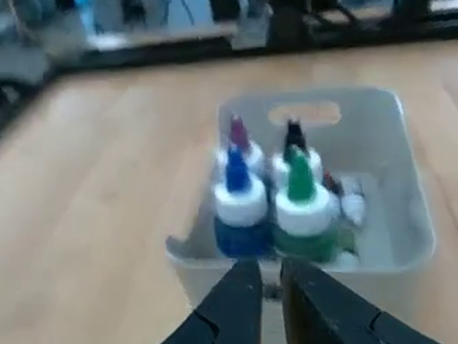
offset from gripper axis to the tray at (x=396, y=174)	right by 108 mm; down by 39 mm
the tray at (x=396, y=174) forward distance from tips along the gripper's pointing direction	199 mm
